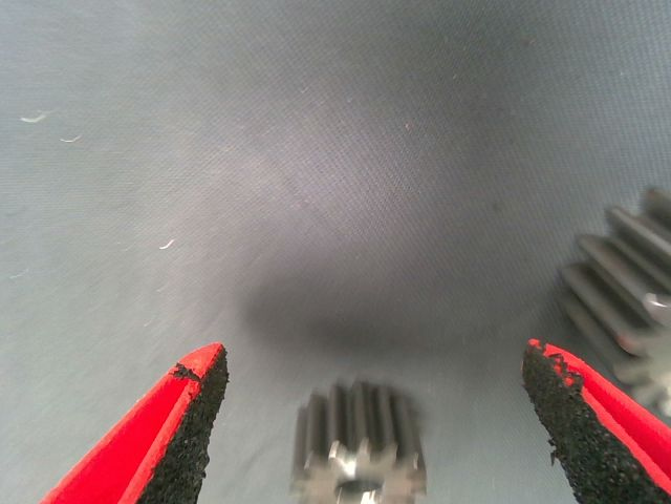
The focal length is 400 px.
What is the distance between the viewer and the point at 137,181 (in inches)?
3.65

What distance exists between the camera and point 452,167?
0.316 ft

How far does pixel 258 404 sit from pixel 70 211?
0.258 feet

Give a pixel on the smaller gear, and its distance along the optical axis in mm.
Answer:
[358,446], 113 mm

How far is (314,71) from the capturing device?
0.084 meters

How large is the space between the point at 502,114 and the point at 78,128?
0.094 m

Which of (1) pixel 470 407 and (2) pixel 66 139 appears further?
(1) pixel 470 407

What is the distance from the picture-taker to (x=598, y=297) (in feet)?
0.334

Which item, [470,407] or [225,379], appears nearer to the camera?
[225,379]

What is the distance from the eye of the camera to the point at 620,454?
6.7 cm

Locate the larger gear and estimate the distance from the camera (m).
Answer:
(629, 305), 0.093 m

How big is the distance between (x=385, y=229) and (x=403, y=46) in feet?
0.137

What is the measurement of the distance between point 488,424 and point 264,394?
79mm

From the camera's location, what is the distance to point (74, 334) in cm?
11.3

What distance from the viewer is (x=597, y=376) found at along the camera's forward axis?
0.262ft

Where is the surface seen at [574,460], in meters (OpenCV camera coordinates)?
(0.045, 0.042, 0.078)

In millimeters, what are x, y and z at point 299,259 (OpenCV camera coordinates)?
(-11, 4, 104)

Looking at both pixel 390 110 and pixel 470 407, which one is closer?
pixel 390 110

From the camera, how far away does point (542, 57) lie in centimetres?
8.7
